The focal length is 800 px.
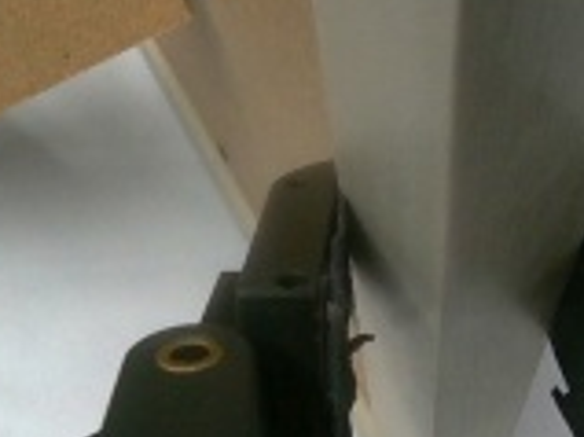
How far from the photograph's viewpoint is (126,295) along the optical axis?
0.829 feet

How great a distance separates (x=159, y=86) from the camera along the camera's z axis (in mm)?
297

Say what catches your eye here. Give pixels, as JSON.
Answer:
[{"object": "pale wooden rail", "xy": [490, 123]}]

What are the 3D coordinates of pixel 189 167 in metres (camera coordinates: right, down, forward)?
(-0.034, -0.018, 0.275)

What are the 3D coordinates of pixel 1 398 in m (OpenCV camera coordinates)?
(-0.083, 0.052, 0.241)

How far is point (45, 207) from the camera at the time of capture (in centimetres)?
27.5

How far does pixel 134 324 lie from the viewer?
247mm

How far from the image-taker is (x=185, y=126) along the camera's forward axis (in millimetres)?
282

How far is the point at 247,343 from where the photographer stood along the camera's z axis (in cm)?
7.2

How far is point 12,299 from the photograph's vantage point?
258mm

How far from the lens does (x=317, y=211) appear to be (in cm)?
8.9
